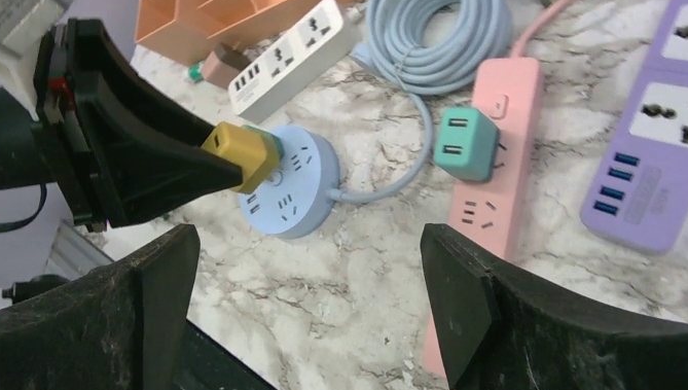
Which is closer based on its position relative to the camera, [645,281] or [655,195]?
[655,195]

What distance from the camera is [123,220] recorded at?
26.3 cm

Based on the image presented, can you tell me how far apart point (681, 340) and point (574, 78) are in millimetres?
318

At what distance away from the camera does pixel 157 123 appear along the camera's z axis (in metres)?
0.285

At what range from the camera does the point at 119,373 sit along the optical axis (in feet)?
0.301

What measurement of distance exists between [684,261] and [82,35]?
1.189 feet

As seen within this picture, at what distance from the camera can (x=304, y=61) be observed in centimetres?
43.7

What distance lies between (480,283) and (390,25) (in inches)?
12.58

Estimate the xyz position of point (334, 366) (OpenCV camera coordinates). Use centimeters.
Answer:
(-0.8, 14.8, 38.9)

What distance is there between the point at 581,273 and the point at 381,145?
0.188 meters

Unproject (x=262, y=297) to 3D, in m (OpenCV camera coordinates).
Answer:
(-0.082, 0.103, 0.451)

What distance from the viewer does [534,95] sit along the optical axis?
30.7 centimetres

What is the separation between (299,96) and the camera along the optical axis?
1.550 ft

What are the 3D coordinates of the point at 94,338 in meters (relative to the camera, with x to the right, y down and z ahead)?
(-0.046, 0.026, 0.081)

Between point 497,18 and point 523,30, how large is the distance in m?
0.042

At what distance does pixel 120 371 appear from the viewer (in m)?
0.092

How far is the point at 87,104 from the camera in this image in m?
0.204

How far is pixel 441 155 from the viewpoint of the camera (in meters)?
0.286

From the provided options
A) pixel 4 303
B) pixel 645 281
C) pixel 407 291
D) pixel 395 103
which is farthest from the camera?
pixel 4 303

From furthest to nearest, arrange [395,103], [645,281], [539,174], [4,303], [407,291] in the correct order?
[4,303] > [395,103] > [407,291] > [539,174] > [645,281]

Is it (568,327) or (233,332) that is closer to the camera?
(568,327)

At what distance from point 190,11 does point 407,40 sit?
0.276 metres

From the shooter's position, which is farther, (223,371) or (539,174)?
(223,371)
